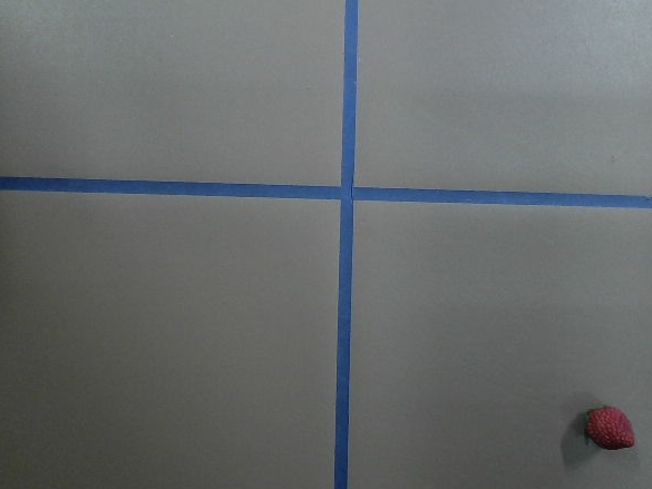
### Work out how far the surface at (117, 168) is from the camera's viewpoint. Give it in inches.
15.3 inches

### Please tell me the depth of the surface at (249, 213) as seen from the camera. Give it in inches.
15.4 inches

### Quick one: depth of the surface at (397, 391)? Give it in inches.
15.3 inches

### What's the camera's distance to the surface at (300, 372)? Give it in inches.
15.3 inches

